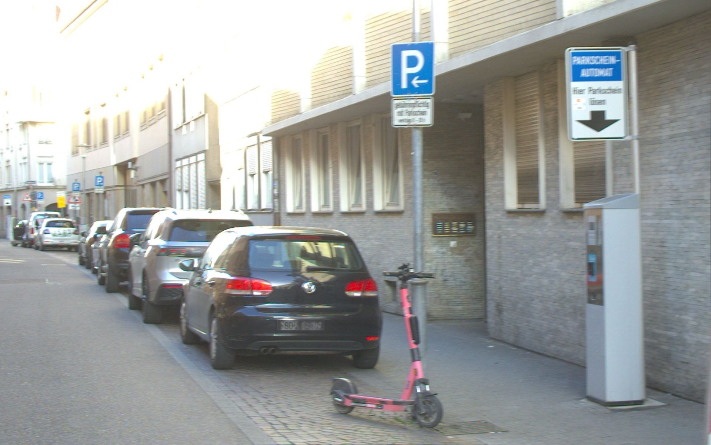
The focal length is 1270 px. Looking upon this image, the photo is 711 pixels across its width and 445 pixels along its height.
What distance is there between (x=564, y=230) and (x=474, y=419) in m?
3.46

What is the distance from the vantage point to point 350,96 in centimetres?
2043

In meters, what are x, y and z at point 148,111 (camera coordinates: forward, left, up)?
(52.77, 8.50, 4.38)

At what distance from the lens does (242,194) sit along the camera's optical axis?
31987mm

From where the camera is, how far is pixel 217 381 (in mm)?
12130

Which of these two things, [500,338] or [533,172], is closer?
[533,172]

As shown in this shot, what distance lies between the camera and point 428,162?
1805cm

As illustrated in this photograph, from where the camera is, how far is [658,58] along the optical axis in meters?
10.7

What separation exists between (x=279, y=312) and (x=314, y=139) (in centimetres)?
1151

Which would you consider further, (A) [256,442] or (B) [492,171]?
(B) [492,171]

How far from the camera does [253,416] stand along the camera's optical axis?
1012 centimetres

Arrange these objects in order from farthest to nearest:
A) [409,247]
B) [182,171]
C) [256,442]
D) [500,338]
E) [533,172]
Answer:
[182,171] > [409,247] > [500,338] > [533,172] > [256,442]

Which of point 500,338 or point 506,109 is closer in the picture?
point 506,109

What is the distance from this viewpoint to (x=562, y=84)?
13.2 meters

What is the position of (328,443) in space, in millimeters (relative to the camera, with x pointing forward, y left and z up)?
(9013, 175, -1590)

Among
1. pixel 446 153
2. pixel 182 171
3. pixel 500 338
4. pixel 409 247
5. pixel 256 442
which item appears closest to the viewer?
pixel 256 442

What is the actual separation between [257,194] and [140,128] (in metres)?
27.4

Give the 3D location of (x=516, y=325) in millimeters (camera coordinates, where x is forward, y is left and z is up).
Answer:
(14786, -1901, -1239)

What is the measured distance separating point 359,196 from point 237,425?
12.0 m

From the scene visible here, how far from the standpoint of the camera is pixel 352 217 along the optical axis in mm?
21633

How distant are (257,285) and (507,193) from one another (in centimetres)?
383

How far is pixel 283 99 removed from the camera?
2503 cm

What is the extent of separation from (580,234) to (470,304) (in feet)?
17.4
